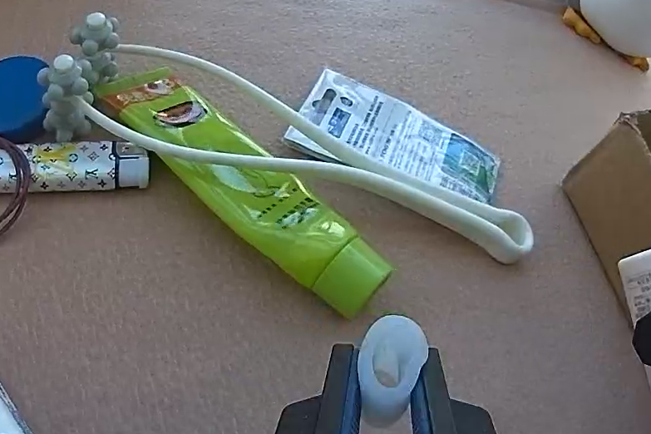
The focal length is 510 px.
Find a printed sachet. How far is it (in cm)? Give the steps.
Location: (390, 132)
Opposite edges: (313, 89), (494, 189)
Span in pixels = sqrt((494 - 313)^2 + (189 - 89)^2) = 207 px
True span ≈ 10.8 cm
Depth = focal length * true span / span in pixels = 510 * 10.8 / 207 = 26.6 cm
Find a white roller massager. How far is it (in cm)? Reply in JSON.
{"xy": [392, 185], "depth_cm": 21.9}
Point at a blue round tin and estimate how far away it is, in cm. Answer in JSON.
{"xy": [3, 96], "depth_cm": 18.1}
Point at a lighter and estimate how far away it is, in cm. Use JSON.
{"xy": [57, 170], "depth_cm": 17.9}
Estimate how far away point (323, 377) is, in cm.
18.9
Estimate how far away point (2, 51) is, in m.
0.205
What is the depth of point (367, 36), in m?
0.303
